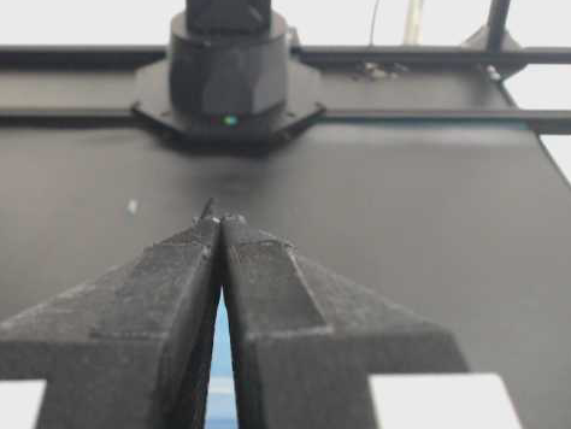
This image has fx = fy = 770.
Give me the range from the camera to pixel (477, 311). Measure in cm. Roughly is fine. Format: JSON Answer: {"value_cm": 50}
Camera distance of pixel (523, 117)? Measure in cm. Roughly is fine. Format: JSON Answer: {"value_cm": 76}
Compute the norm of the vector from pixel (452, 56) to pixel (498, 275). Measure in cm. Roughly is fine. Format: JSON Answer: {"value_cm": 40}
Of pixel (452, 56) and pixel (523, 350), which has the smaller depth? Format: JSON Answer: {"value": "pixel (523, 350)"}
What's the camera's distance to pixel (398, 115)? Measure in cm. Roughly is fine. Format: JSON Answer: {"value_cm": 74}
